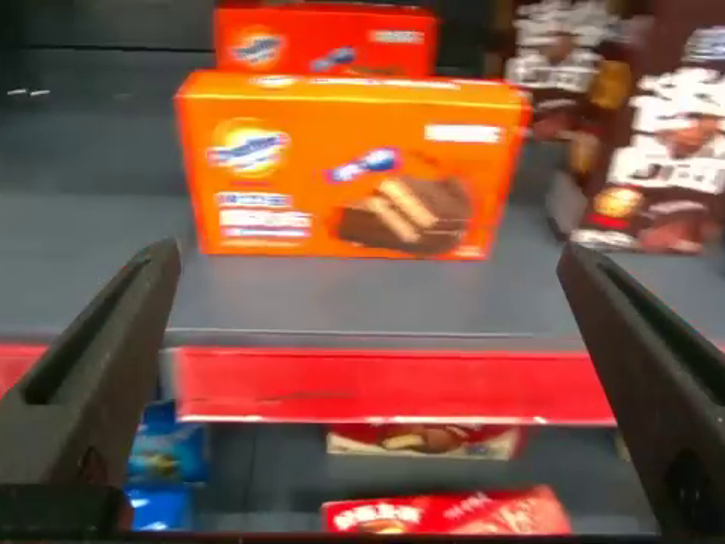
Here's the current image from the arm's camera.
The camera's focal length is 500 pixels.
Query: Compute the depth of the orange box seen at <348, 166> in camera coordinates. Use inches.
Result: 10.1 inches
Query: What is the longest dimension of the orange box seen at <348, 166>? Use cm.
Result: 17.1 centimetres
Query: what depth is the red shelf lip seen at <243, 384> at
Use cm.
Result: 24.7 centimetres
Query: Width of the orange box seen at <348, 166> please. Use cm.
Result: 9.8 centimetres
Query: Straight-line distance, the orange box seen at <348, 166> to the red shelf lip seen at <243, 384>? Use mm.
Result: 122 millimetres
